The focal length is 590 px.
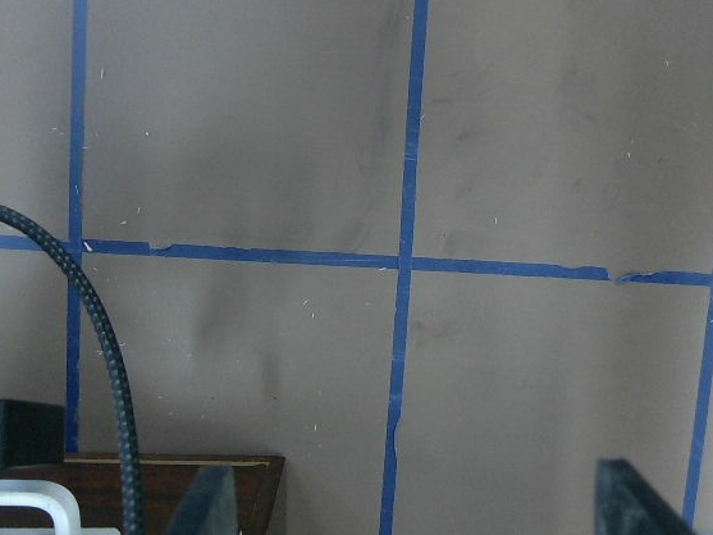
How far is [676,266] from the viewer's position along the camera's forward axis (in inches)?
17.57

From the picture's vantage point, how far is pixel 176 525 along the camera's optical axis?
0.388 ft

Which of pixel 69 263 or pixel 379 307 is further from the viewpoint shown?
pixel 379 307

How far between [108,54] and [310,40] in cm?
14.6

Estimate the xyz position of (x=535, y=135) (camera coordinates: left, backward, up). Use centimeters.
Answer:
(-13.2, -43.4, 9.8)

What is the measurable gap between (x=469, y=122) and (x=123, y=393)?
0.963 ft

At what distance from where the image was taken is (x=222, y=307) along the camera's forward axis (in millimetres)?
449

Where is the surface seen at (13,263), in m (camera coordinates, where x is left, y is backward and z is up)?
(0.255, -0.445, 0.003)

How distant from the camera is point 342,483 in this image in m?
0.47

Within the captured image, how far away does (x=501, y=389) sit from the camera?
0.46 meters

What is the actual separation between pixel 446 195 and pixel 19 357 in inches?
13.53

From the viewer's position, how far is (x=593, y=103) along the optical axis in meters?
0.43

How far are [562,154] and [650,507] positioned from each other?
0.36 meters

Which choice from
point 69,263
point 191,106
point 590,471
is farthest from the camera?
point 590,471

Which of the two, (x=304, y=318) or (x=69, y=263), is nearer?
(x=69, y=263)

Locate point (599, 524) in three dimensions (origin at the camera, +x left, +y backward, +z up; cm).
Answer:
(-5.9, -14.3, -6.2)

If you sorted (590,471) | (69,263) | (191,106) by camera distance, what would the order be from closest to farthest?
(69,263), (191,106), (590,471)

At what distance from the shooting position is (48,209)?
1.443 ft

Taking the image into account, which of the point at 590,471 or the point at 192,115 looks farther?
the point at 590,471

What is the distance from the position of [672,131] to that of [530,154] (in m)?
0.11

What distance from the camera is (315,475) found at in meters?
0.46

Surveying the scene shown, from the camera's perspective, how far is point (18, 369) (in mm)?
454

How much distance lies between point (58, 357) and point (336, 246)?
0.743 ft
